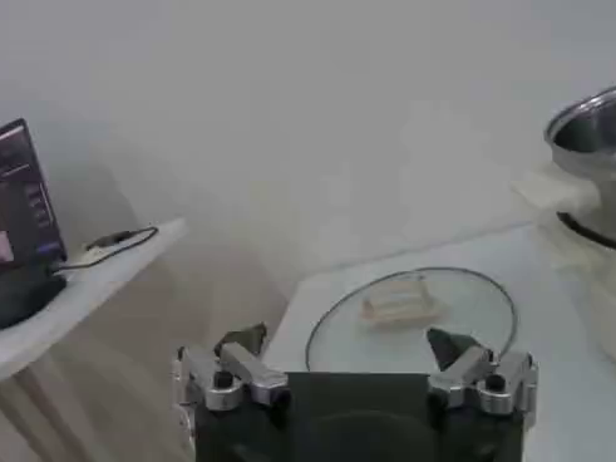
Identify the one closer to the camera: the cover near column 410, row 320 or pixel column 4, row 158. Answer: the cover near column 410, row 320
Along the viewing direction, how far away is pixel column 345, row 158? Roughly is fine. Answer: 731 mm
Determine the additional camera distance of pixel column 136, row 337 over pixel column 215, row 58. Roughly is fine. Answer: 365 mm
How far is pixel column 136, row 383 from where the picture was taken? Roughly is fine. Answer: 1171 mm
